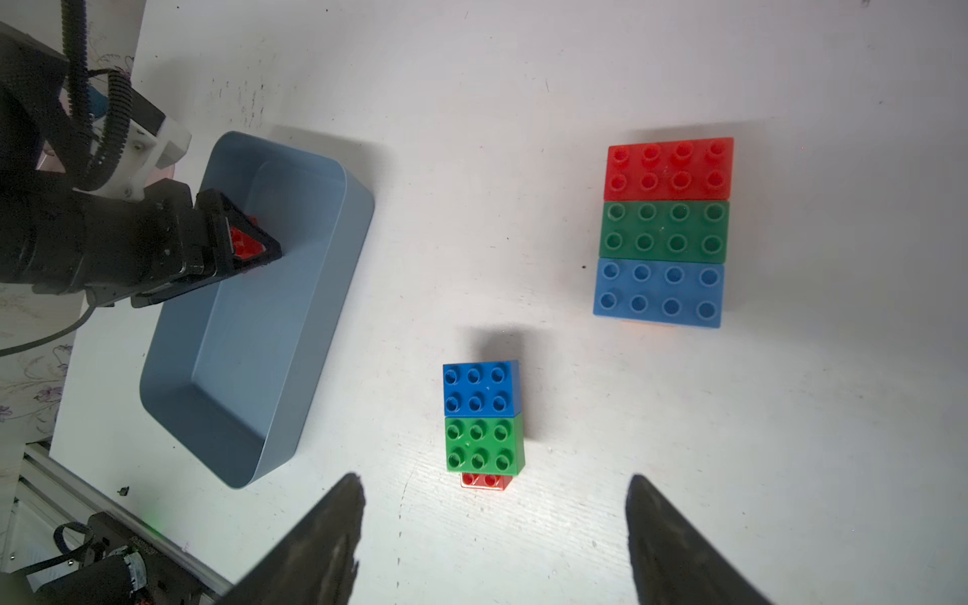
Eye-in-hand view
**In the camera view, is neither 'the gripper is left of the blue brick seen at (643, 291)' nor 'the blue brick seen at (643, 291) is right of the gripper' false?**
Yes.

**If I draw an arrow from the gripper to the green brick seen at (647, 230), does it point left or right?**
Right.

